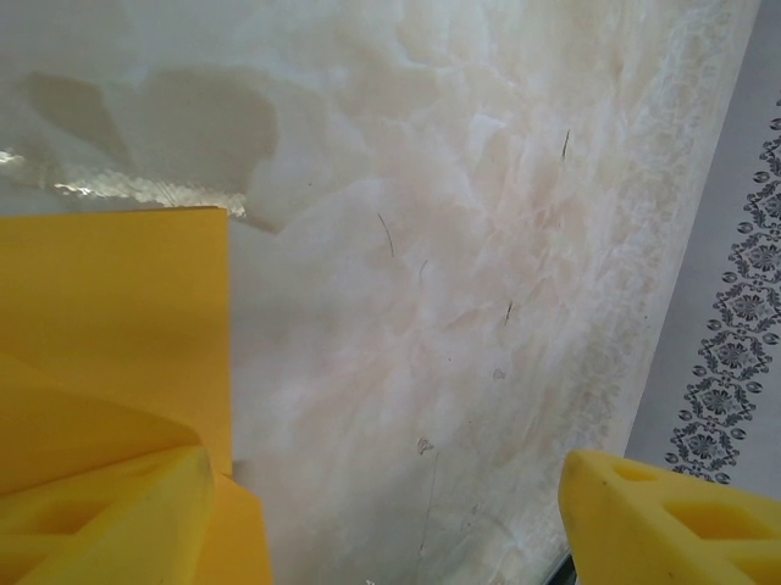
Please report the left/right offset of the flat paper located at [111, 306] from the gripper. (Unit: mm) left by 43 mm
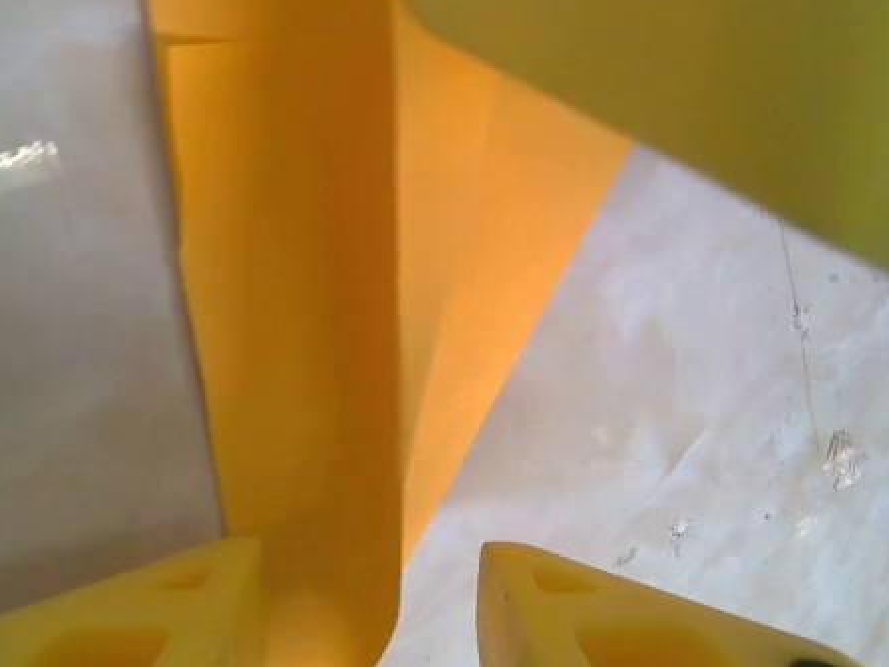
Please report the left/right offset of the paper plane located at [284, 306] from the gripper. (Unit: mm) left by 11 mm
